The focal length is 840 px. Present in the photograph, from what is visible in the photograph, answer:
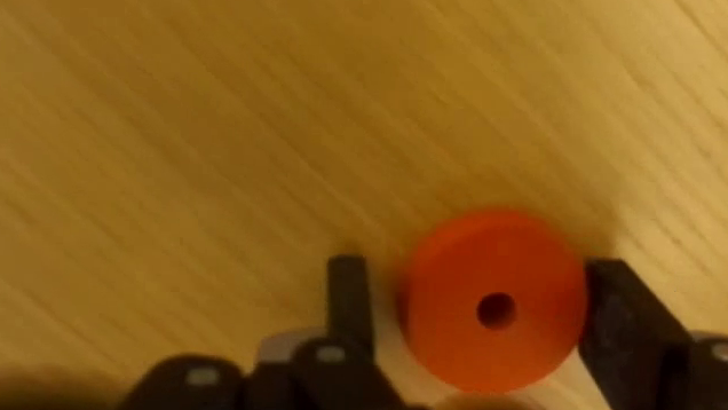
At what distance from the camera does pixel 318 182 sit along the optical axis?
0.161 m

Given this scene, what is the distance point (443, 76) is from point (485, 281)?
3.9cm

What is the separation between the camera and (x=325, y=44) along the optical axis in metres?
0.153

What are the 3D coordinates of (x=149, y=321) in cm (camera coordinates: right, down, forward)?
(-4.3, 2.3, 16.6)

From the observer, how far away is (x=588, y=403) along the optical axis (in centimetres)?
17.9

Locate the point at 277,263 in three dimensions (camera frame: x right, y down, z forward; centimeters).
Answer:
(-1.7, 1.2, 16.5)

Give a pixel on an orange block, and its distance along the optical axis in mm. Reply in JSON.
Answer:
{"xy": [493, 307], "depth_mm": 166}

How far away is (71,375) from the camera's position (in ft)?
0.553

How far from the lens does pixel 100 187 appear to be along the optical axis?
6.21 inches

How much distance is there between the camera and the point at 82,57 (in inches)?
5.93

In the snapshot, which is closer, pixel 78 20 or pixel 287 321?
pixel 78 20

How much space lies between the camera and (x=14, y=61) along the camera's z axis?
15.0cm

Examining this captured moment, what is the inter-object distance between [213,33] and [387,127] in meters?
0.036

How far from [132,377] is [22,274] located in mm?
30

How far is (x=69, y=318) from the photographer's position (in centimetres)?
16.5

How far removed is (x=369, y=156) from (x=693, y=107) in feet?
0.203
